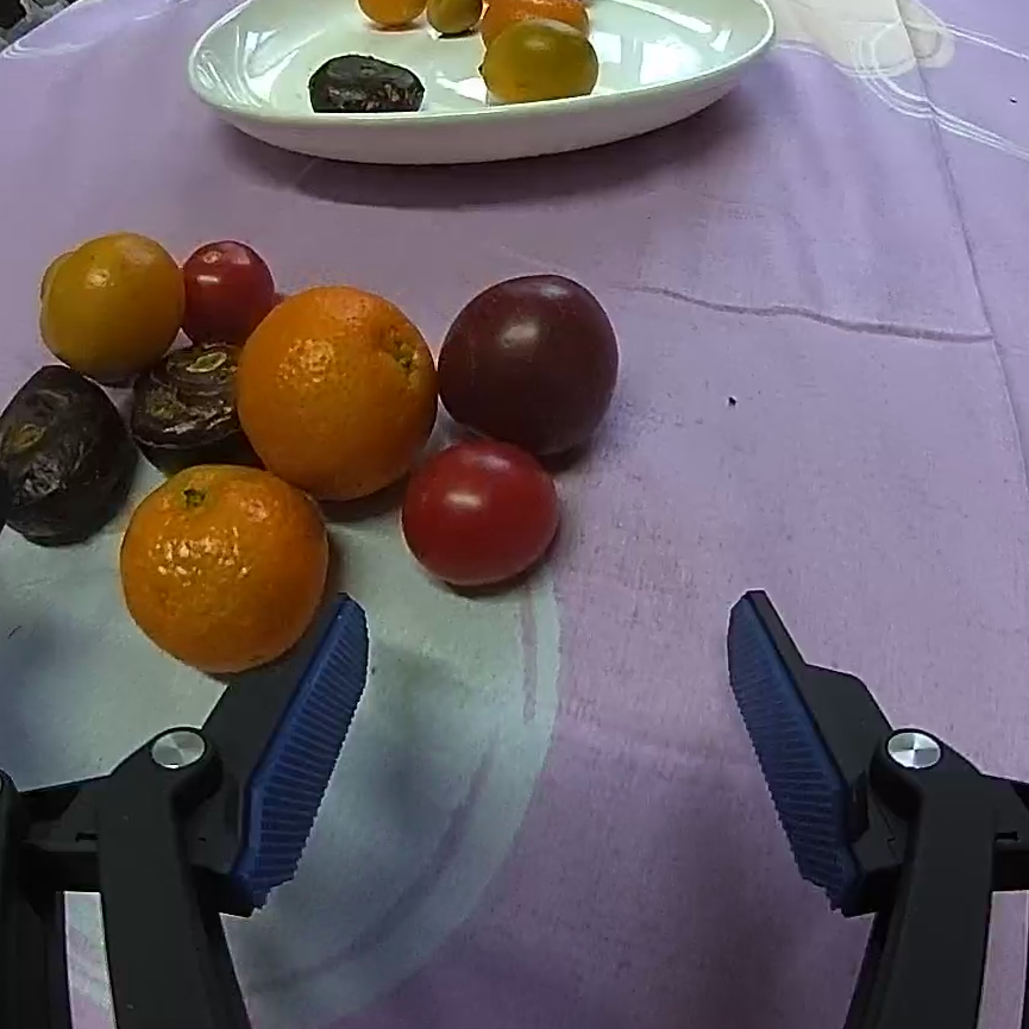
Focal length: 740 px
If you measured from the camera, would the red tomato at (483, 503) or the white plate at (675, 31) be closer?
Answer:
the red tomato
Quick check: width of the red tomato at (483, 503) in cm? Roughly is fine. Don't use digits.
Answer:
three centimetres
